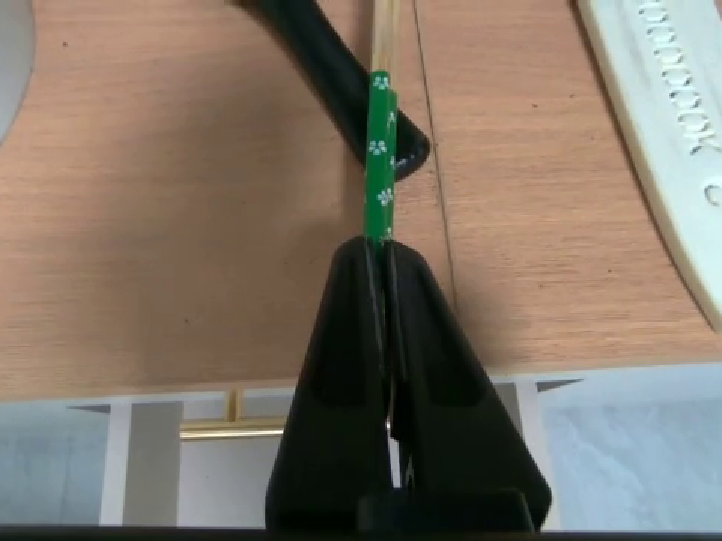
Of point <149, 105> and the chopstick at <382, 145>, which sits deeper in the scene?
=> Point <149, 105> is the farther one.
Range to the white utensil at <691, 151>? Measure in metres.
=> 0.177 metres from the camera.
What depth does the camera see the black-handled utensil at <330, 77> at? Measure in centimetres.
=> Its depth is about 17.9 centimetres.
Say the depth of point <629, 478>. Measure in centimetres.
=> 89.7 centimetres from the camera.
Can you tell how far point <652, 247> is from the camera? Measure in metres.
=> The depth is 0.177 metres.
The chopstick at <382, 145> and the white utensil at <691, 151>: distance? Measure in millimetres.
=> My estimate is 115 millimetres.
